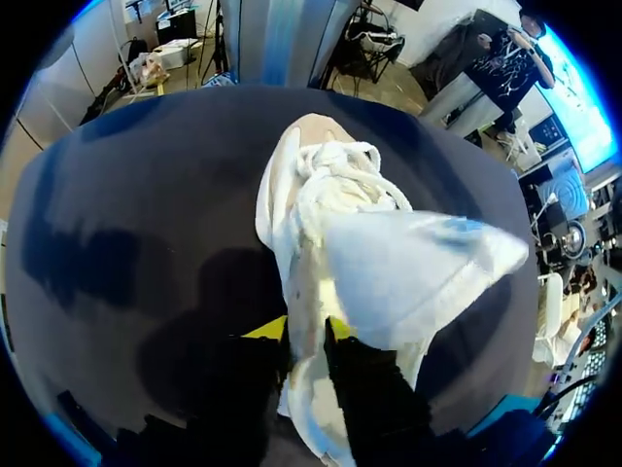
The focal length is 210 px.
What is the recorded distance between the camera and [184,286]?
0.16 meters

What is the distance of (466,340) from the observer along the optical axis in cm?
21.0

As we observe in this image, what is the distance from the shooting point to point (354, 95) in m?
1.37

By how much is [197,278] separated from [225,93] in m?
0.25

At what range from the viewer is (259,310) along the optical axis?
171 millimetres

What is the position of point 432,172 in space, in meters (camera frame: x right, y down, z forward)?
(0.189, -0.100, 0.263)

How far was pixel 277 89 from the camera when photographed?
24.0 centimetres

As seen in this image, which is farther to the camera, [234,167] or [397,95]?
[397,95]

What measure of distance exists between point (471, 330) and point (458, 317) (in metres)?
0.05

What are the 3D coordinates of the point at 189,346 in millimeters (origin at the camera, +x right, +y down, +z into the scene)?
(-112, 101, 148)

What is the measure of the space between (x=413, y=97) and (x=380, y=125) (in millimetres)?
2170

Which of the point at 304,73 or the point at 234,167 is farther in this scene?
the point at 304,73

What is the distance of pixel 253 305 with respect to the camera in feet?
0.56

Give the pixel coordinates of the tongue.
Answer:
(418, 273)

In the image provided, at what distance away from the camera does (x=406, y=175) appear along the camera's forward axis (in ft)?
0.81

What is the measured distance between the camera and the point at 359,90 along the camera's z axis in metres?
1.40

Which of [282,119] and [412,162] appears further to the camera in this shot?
[412,162]

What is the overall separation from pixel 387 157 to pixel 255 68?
0.50m
